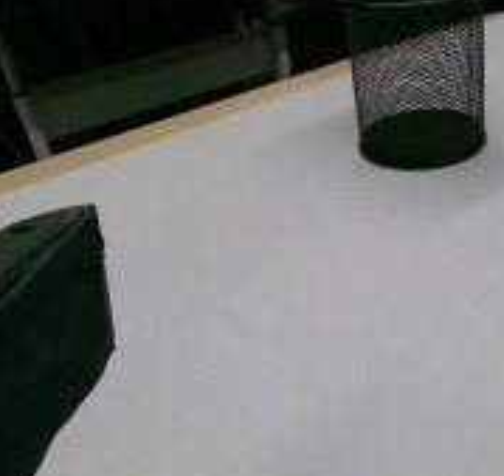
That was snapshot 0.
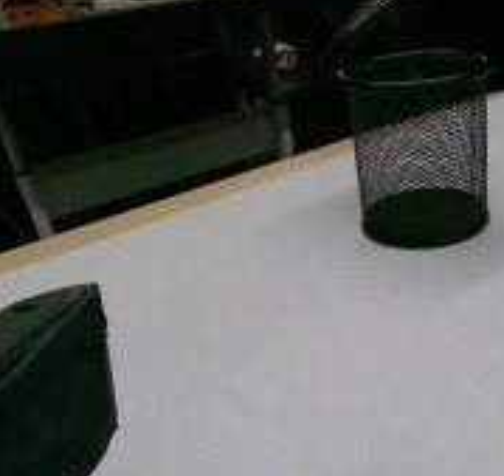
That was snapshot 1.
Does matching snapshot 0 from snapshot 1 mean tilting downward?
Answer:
yes
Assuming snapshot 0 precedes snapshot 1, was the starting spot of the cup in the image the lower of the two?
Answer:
no
